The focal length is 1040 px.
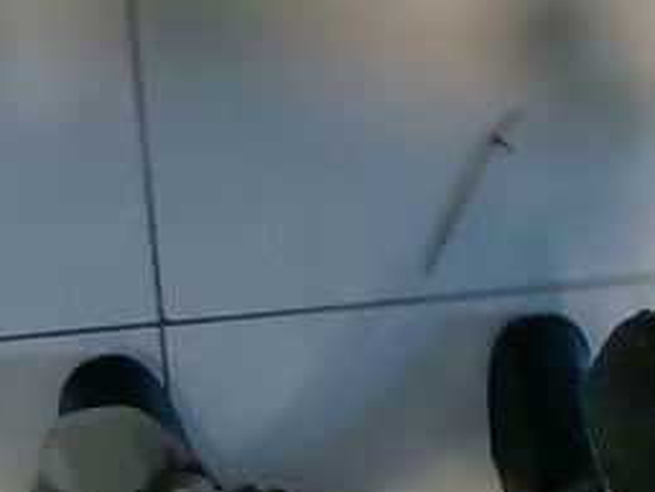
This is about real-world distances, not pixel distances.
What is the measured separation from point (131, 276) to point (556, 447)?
0.988ft

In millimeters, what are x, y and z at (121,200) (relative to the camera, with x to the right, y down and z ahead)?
(-140, -31, 692)

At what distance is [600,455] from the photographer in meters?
0.108

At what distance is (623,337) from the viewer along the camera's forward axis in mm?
106

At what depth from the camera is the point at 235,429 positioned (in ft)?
2.261

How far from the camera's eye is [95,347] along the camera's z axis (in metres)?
0.674

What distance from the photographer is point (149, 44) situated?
70.9 cm

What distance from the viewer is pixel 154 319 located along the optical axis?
686 mm

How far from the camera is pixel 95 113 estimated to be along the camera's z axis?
695 millimetres

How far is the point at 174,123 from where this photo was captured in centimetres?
70.6

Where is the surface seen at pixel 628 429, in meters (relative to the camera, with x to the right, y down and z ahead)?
(0.028, 0.018, 0.101)

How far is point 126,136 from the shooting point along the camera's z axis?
2.290 ft

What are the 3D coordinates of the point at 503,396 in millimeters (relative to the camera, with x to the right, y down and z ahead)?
(119, 104, 714)
